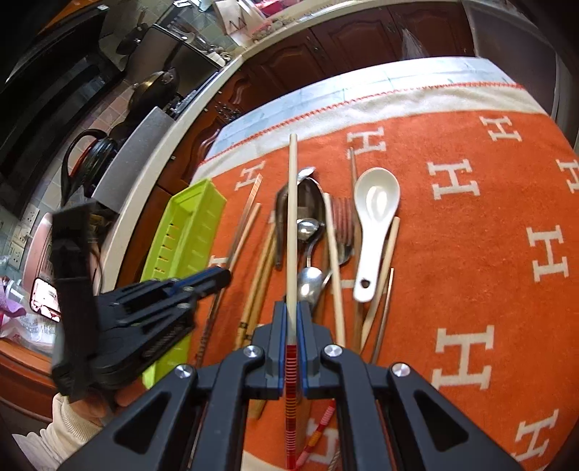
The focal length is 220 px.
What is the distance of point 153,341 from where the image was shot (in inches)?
4.03

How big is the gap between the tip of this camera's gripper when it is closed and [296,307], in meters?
0.01

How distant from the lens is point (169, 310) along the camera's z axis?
13.2 cm

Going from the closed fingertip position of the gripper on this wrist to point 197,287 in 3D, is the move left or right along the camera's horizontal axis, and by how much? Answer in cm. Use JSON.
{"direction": "left", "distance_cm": 7.9}

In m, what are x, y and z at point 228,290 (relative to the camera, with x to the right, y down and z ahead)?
(-0.071, 0.046, 0.242)

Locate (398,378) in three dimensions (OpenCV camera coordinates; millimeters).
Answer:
(37, 44, 61)

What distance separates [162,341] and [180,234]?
0.938ft

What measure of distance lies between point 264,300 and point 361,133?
0.22m

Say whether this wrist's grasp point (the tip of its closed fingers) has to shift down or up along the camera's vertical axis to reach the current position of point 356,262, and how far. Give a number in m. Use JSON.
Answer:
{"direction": "up", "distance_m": 0.027}

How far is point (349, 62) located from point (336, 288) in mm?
1073

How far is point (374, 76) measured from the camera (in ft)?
0.92

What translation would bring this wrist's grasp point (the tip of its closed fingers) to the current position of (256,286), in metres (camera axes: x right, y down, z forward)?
(-0.035, 0.000, 0.088)

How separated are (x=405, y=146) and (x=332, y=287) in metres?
0.16

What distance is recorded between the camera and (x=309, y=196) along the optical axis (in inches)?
8.10

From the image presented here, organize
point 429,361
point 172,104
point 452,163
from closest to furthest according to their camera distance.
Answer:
point 429,361 < point 452,163 < point 172,104

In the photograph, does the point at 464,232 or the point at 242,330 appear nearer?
the point at 464,232

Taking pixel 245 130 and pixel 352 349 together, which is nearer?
pixel 352 349

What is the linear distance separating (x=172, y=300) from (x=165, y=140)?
20.27 inches

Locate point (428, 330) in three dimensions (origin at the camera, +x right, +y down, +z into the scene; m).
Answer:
(0.096, 0.056, 0.124)

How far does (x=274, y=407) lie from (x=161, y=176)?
55.3 cm

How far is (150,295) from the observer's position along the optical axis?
0.542 feet

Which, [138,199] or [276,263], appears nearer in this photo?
[276,263]

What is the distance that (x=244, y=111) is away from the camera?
75.9 centimetres

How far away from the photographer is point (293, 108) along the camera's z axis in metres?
0.35

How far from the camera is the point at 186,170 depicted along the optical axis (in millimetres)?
547

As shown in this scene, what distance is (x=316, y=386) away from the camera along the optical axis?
6.7 centimetres

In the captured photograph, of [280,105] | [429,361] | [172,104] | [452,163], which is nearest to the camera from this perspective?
[429,361]
